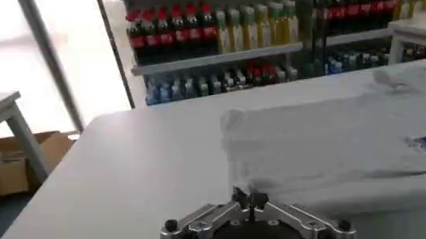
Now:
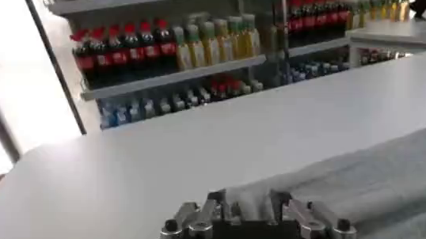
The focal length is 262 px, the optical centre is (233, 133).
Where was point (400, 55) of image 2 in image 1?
out of view
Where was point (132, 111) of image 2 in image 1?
[174, 88]
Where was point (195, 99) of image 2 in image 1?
[231, 81]
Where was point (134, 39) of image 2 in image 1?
[179, 21]
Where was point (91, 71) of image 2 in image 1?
[141, 49]
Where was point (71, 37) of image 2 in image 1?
[126, 18]
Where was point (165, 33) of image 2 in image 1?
[208, 17]
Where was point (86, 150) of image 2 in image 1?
[134, 124]
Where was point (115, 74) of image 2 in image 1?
[161, 53]
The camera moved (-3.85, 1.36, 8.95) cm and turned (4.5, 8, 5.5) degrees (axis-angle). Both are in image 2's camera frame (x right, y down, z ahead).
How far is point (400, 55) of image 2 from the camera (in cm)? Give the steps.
Match in image 1: out of view, so can't triangulate
Depth by eye ≈ 162.7 cm
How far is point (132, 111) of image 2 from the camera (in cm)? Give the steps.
Match in image 1: (174, 88)
Lens distortion: small
Corrected for the turn = (174, 88) rotated by (-4.5, -8, -5.5) degrees = (132, 115)
Shift in y = 115 - 111 = 4 px, too small to triangulate
Depth by eye ≈ 124.3 cm
